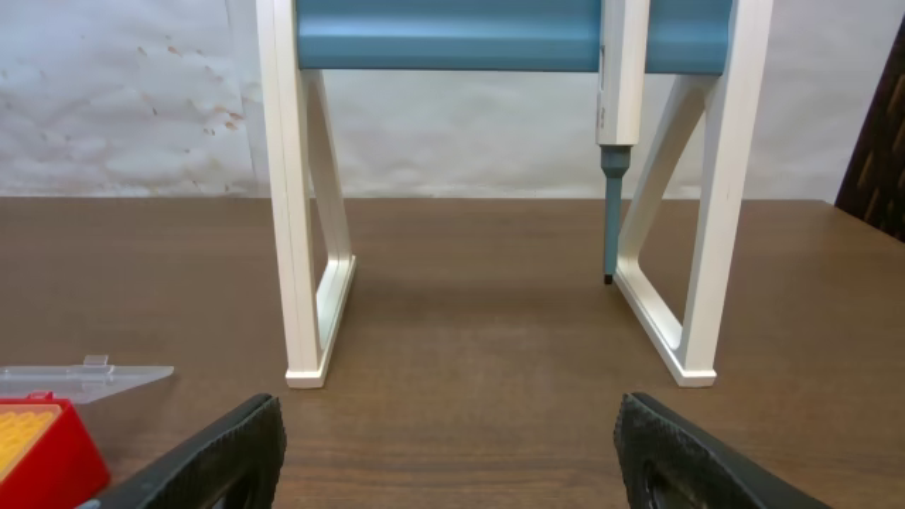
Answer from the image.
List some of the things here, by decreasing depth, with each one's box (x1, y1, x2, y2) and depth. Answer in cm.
1. clear plastic lid: [0, 355, 174, 404]; 32.8 cm
2. red plastic box: [0, 393, 110, 509]; 22.3 cm

